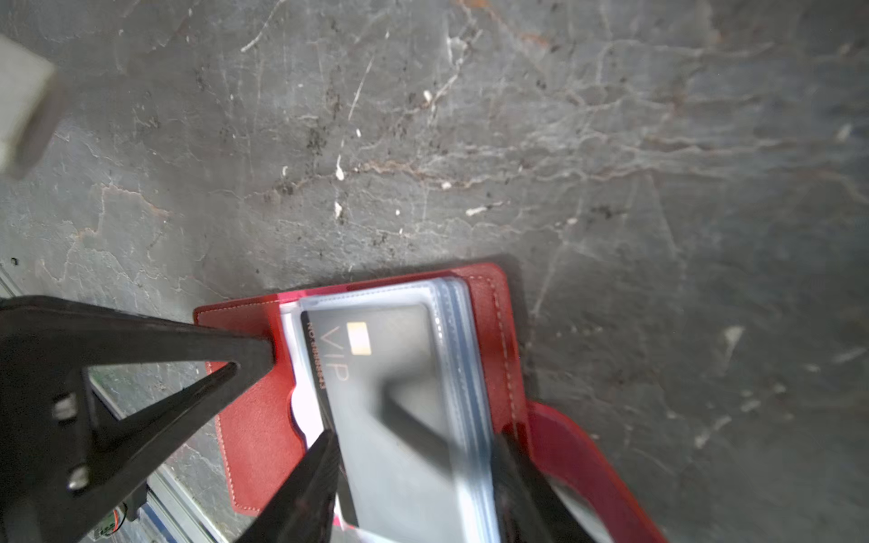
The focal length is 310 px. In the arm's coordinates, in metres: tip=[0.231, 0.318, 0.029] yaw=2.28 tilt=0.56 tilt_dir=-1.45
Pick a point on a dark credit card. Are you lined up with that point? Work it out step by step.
Dark credit card: pixel (376, 376)
Going straight down, the gripper lands at: (423, 433)
Error right in the picture ≈ -0.017 m
Error up in the picture ≈ 0.015 m
Picture right, in the arm's axes = (cos(yaw), sin(yaw)) = (cos(2.28), sin(2.28)) = (-0.651, 0.759)
Picture up, in the arm's axes = (-sin(yaw), cos(yaw)) = (-0.759, -0.651)
Move = error right × picture right + error up × picture up = -0.017 × (-0.651, 0.759) + 0.015 × (-0.759, -0.651) = (0.000, -0.023) m
Goal = tip + move = (0.231, 0.318) + (0.000, -0.023) = (0.231, 0.295) m
Distance to move = √(0.000² + (-0.023)²) = 0.023 m
Lined up (within 0.02 m)? 0.023 ≥ 0.02, so no
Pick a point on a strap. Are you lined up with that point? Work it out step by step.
Strap: pixel (588, 451)
Going straight down, the gripper lands at: (423, 433)
Error right in the picture ≈ 0.048 m
Error up in the picture ≈ 0.002 m
Picture right, in the arm's axes = (cos(yaw), sin(yaw)) = (cos(2.28), sin(2.28)) = (-0.651, 0.759)
Picture up, in the arm's axes = (-sin(yaw), cos(yaw)) = (-0.759, -0.651)
Move = error right × picture right + error up × picture up = 0.048 × (-0.651, 0.759) + 0.002 × (-0.759, -0.651) = (-0.033, 0.035) m
Goal = tip + move = (0.231, 0.318) + (-0.033, 0.035) = (0.198, 0.353) m
Distance to move = √((-0.033)² + 0.035²) = 0.048 m
Lined up (within 0.02 m)? 0.048 ≥ 0.02, so no
